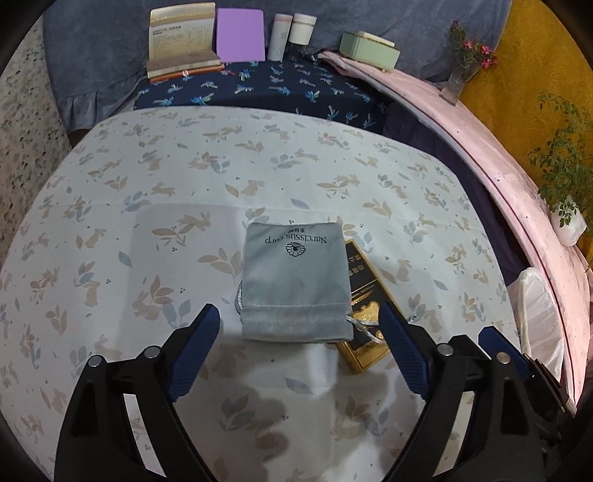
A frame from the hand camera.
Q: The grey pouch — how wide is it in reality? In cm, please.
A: 7.4 cm
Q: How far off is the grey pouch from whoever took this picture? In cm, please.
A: 14.9 cm
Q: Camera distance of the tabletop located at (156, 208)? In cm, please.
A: 17.9 cm
